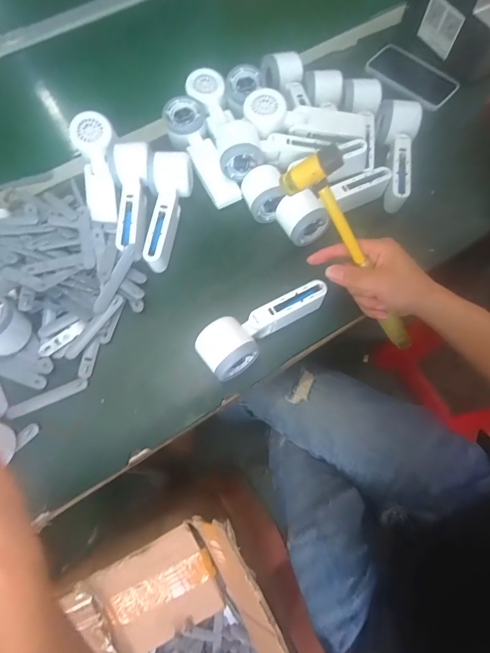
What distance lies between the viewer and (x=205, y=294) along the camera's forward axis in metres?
0.477

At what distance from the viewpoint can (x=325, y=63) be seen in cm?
59.5

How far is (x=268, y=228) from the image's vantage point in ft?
1.587

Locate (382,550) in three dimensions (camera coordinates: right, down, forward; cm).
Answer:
(16.9, 27.4, 42.4)

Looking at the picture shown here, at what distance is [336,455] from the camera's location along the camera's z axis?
0.492 meters

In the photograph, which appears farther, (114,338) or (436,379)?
(436,379)

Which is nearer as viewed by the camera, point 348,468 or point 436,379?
point 348,468

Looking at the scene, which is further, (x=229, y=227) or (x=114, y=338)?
(x=229, y=227)

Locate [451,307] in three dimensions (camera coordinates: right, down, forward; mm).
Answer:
(230, -22, 382)

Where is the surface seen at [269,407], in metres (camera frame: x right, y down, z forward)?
(0.037, 0.118, 0.512)

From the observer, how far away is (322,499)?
47.8cm

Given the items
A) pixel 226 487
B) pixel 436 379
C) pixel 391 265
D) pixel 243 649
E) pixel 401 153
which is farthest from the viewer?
pixel 436 379

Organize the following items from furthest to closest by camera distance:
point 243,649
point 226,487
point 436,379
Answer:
point 436,379 → point 226,487 → point 243,649

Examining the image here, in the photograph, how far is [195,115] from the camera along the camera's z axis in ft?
1.635

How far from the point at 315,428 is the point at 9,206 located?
0.542m

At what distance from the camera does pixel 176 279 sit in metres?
0.477

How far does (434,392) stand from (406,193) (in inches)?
27.90

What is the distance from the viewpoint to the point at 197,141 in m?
0.499

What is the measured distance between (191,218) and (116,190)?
0.104m

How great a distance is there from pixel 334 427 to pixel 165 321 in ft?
0.900

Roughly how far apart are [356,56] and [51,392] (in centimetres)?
70.4

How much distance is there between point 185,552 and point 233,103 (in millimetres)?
677

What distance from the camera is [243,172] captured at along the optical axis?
475 millimetres
